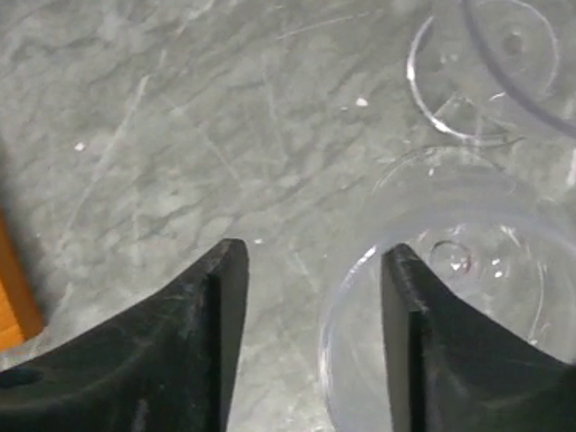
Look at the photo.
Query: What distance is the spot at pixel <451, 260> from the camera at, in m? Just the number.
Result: 0.298
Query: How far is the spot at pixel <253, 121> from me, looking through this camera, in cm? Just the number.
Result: 30.6
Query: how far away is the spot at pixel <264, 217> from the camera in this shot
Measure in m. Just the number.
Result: 0.311
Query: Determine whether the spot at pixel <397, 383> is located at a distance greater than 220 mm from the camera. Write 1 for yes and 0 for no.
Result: 0
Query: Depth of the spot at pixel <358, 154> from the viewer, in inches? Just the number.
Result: 11.8
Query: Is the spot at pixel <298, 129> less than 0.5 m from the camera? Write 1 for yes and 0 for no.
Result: 1
